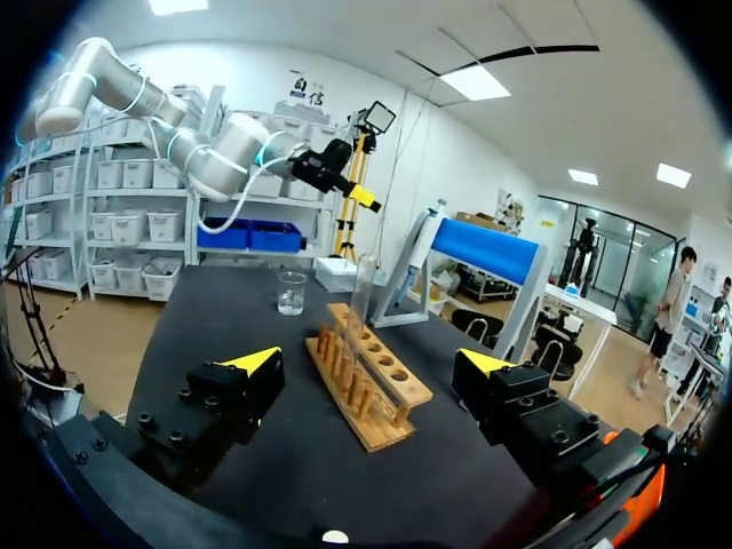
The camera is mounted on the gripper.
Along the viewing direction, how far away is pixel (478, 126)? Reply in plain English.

Estimated at 2.99 metres.

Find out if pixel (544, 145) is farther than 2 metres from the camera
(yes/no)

Yes

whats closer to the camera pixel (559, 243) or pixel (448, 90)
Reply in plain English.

pixel (448, 90)

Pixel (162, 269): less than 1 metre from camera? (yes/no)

No

